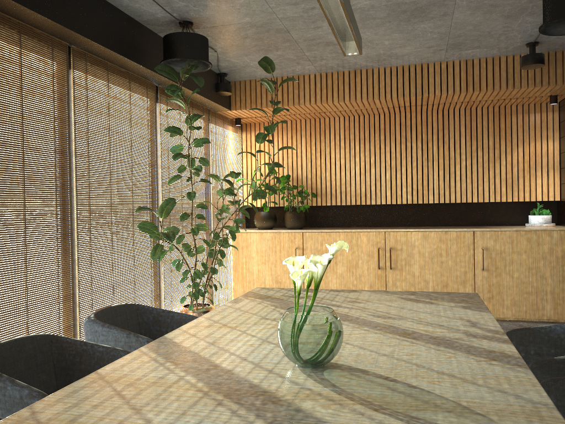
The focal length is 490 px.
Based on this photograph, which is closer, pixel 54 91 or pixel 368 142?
pixel 54 91

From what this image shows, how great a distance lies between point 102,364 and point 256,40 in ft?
12.9

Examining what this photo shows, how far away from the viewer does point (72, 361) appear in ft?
9.19

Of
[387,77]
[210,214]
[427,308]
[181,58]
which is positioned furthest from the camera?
[210,214]

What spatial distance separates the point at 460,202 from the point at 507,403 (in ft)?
20.1

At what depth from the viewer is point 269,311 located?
330 centimetres

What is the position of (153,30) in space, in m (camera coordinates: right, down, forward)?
(-1.34, -1.89, 5.08)

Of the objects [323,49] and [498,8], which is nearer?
[498,8]

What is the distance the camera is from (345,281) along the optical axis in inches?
289

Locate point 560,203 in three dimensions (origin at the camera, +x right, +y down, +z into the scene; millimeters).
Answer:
(4046, -117, 7126)

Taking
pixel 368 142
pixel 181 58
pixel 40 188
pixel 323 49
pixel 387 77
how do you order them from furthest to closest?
pixel 368 142 → pixel 387 77 → pixel 323 49 → pixel 181 58 → pixel 40 188

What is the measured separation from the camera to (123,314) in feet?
11.8

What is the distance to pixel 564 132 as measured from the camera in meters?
6.88

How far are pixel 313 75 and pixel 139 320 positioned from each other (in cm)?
447

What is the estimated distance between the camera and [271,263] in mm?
7641

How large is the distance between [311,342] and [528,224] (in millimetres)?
6047

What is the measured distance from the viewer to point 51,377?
279 cm

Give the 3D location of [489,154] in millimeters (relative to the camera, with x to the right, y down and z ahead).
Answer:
(3116, -861, 7378)

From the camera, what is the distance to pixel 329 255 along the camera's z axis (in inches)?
84.9

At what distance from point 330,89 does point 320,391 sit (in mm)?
5539

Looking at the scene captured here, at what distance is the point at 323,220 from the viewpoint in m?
8.23

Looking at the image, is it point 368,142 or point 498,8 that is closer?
point 498,8

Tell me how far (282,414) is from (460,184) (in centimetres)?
670
